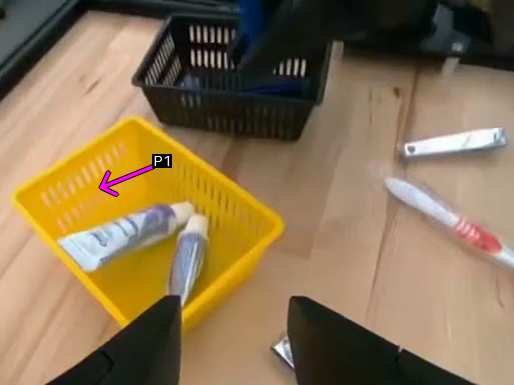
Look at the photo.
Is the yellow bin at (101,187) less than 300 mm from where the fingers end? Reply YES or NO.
YES
